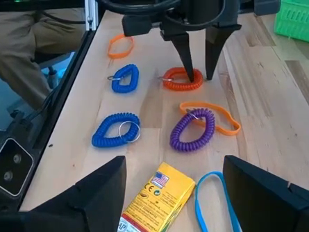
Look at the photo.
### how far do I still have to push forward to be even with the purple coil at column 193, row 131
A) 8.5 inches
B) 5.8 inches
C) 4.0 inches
B

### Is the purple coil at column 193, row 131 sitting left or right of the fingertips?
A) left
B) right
B

